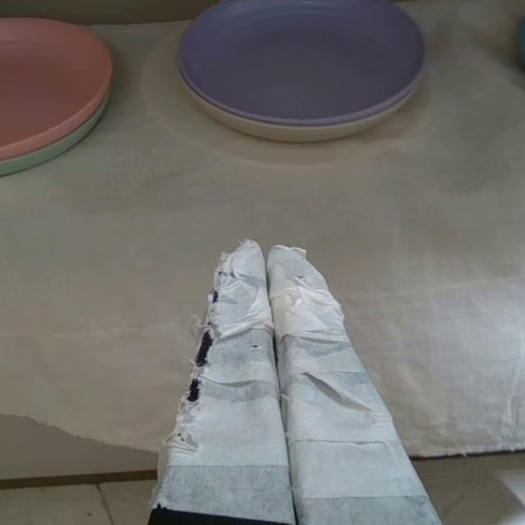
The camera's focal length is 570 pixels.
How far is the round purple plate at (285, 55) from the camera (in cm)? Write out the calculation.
True size ≈ 19.8 cm
Edge pixels: (178, 55), (424, 55)
Size in the image = 424 − 178 = 246 px
Distance = focal length × true size ÷ size in the image = 570 × 19.8 ÷ 246 = 45.9 cm
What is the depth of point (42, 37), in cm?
50.5
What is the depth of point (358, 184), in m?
0.405
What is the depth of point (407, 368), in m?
0.426
